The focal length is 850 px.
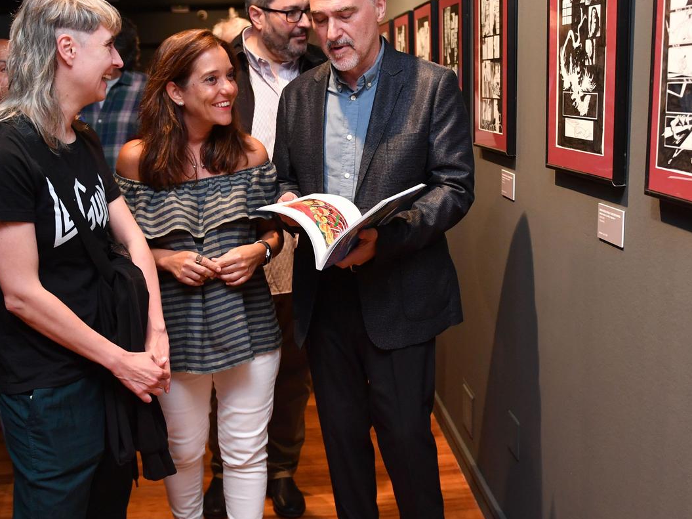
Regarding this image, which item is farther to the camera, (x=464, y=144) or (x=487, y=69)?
(x=487, y=69)

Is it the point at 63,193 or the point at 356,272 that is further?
the point at 356,272

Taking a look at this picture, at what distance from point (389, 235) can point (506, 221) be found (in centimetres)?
76

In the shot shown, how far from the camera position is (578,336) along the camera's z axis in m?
2.13

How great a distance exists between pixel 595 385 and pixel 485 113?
4.09 ft

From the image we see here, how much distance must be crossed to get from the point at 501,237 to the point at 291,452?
1.14 metres

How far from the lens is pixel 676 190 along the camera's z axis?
4.98 feet

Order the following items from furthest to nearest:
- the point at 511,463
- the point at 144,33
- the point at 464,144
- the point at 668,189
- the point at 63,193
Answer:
the point at 144,33 > the point at 511,463 > the point at 464,144 > the point at 63,193 > the point at 668,189

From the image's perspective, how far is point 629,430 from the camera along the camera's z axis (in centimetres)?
183

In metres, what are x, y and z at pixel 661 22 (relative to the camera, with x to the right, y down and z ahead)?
(0.57, -0.43, 1.55)

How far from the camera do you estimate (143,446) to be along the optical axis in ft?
6.74

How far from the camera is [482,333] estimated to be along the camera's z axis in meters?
3.18

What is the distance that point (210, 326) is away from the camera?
2363 millimetres

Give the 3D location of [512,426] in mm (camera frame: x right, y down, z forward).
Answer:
(542, 544, 2742)

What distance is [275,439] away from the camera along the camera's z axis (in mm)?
3214

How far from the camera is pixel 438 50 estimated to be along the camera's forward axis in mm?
3763

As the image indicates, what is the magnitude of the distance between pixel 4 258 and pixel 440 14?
2423 millimetres

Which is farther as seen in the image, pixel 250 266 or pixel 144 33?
pixel 144 33

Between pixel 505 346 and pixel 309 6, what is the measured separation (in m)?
1.27

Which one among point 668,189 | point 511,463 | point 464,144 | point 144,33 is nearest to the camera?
point 668,189

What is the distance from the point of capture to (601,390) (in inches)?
78.2

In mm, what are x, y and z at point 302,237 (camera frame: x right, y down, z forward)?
(-121, -60, 2423)

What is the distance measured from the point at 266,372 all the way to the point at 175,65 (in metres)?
0.89
